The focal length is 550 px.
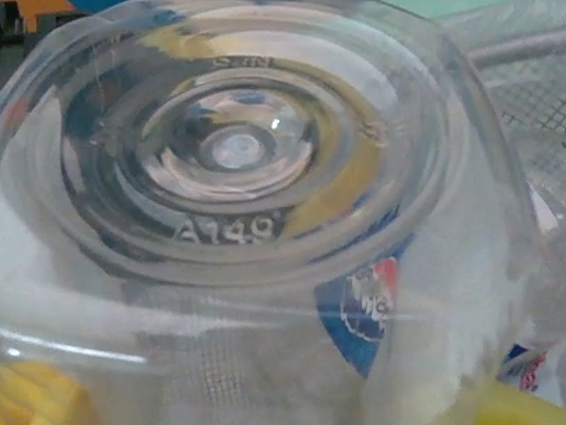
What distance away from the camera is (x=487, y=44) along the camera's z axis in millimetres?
157

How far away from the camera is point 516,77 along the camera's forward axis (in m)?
0.16

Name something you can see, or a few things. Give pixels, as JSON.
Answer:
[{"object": "clear bottle", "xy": [239, 199]}]

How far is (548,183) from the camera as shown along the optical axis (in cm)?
16.5

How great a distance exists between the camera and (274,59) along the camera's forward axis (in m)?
0.11

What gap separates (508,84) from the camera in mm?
165

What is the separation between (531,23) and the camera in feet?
0.51
